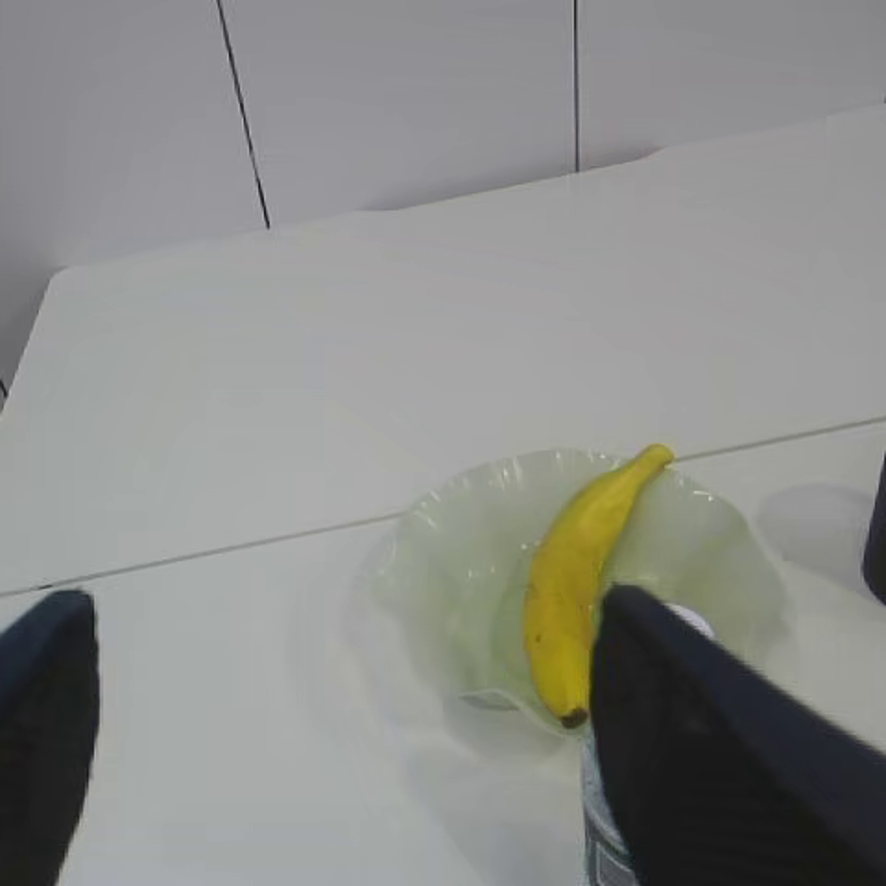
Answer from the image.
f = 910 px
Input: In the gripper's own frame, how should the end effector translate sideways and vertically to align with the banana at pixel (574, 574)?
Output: Right: 140 millimetres, down: 206 millimetres
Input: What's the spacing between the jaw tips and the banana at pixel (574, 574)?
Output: About 440 millimetres
